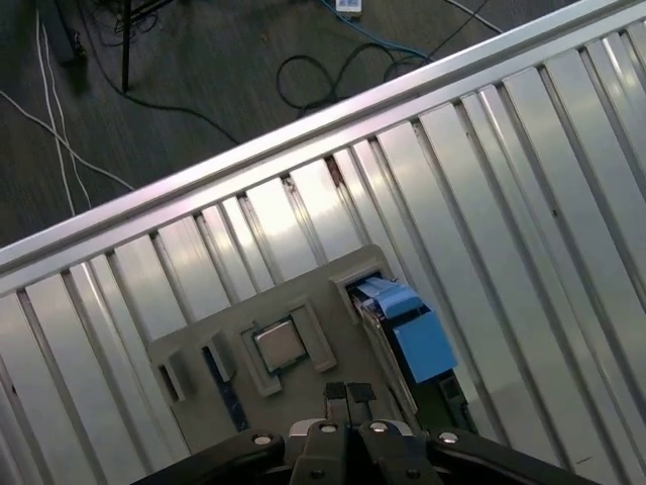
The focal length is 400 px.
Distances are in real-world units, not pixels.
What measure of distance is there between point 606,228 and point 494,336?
0.134 m

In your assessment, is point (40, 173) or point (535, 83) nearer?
point (535, 83)

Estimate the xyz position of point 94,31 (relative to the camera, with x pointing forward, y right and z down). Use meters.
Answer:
(1.177, -0.672, -0.639)

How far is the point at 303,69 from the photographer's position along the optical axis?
1.191 metres

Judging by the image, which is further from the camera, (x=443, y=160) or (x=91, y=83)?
(x=91, y=83)

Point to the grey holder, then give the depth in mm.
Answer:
(217,327), 322 mm

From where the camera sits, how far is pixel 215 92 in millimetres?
1184

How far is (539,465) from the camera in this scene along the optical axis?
0.319 ft

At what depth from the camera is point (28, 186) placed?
3.855 feet

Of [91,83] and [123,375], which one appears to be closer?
[123,375]

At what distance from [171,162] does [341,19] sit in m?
0.665

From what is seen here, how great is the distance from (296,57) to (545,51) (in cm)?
97.6

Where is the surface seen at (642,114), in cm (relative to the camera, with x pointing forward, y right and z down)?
(34.2, 27.8, -11.4)

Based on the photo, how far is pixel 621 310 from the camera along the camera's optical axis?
33.7 centimetres

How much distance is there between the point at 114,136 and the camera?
117.9 centimetres

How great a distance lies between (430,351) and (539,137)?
257mm

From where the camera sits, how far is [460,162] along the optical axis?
33.9 cm

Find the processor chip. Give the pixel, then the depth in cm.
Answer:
(280, 343), 31.4 cm

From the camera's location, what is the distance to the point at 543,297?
33.8 centimetres
